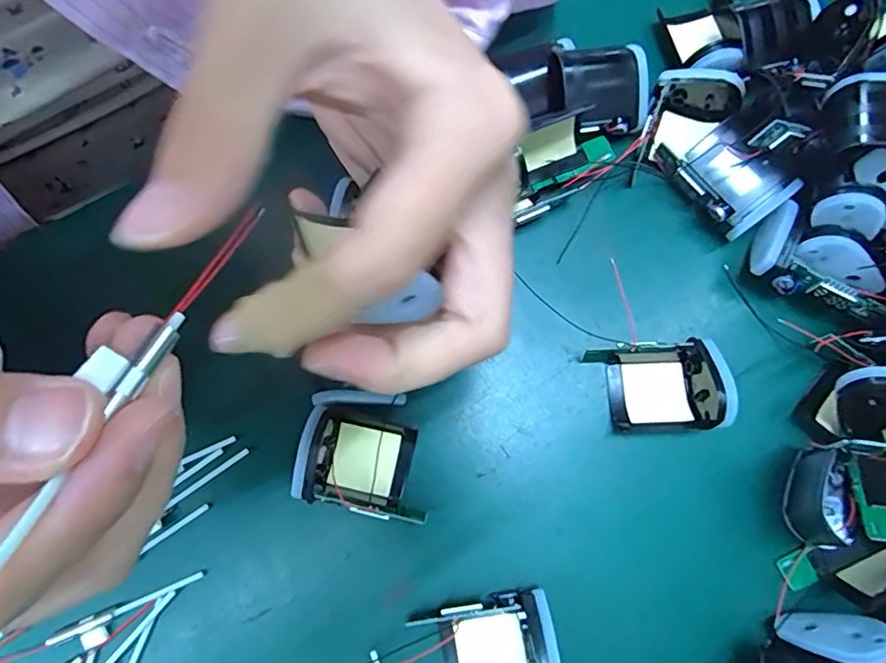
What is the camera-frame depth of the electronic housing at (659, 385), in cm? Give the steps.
Opposite edges: (581, 358), (736, 416)
Physical span parallel to the image plane ≈ 6.7 cm
Apparent span = sqrt((736 - 581)^2 + (416 - 358)^2) = 165 px
Focal length ≈ 530 px
Depth = focal length * physical span / apparent span = 530 * 6.7 / 165 = 21.5 cm
